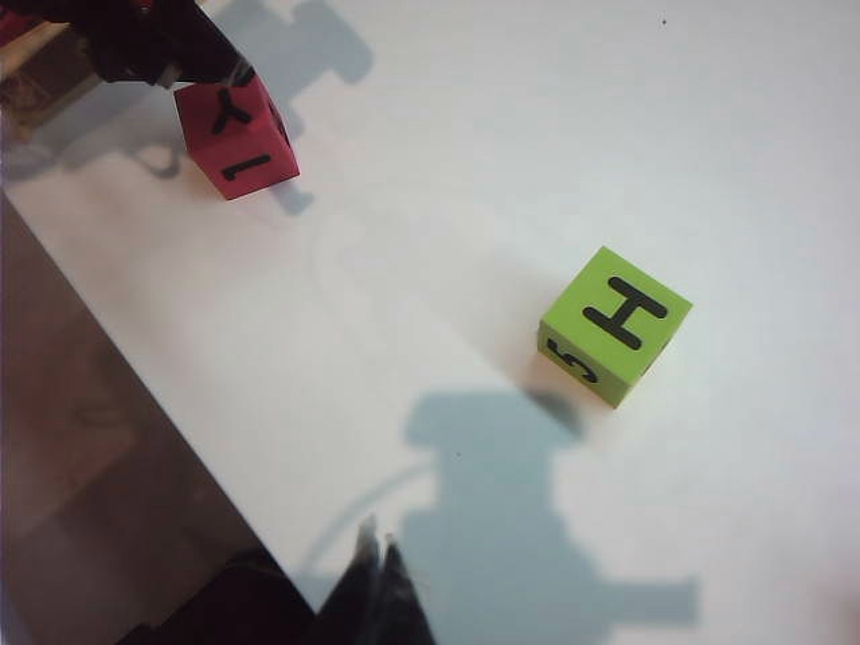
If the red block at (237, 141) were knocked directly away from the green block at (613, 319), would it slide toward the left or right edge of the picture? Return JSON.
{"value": "left"}
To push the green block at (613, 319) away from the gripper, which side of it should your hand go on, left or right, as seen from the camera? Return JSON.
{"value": "left"}
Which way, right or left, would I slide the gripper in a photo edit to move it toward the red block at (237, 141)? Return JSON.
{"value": "left"}
